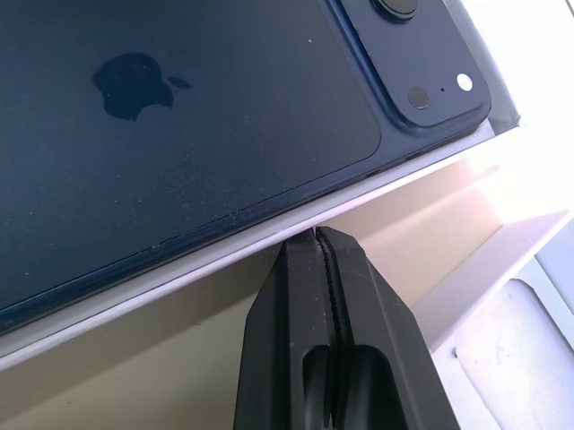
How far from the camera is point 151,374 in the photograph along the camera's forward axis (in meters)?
0.088

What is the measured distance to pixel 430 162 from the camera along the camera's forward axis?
105 millimetres

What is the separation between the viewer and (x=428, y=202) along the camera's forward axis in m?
0.135

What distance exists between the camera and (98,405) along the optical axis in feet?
0.280

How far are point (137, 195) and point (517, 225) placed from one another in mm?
144

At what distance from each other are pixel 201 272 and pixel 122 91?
0.143 feet

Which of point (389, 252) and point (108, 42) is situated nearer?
point (108, 42)

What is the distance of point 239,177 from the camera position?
80mm

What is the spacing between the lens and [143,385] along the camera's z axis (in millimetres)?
88

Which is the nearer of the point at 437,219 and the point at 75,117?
the point at 75,117

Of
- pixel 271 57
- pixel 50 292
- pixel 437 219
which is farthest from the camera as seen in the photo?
pixel 437 219

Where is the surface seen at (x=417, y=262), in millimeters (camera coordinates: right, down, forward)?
(48, 17, 126)

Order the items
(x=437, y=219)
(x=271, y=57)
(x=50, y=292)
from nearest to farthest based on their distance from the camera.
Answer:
(x=50, y=292) < (x=271, y=57) < (x=437, y=219)

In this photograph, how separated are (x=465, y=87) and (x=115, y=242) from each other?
0.351ft

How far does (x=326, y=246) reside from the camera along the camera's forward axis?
8.2cm

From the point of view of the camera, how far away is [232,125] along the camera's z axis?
0.270ft

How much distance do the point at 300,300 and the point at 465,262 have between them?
0.094m

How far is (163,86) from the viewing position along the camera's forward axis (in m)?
0.080

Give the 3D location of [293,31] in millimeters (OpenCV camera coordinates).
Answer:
(3, -49, 93)

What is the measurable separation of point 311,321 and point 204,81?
5.9cm

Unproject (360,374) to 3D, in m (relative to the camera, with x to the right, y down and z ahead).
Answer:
(0.013, 0.027, 0.059)

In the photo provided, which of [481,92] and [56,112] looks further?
[481,92]

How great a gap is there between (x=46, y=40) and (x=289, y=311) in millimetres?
77
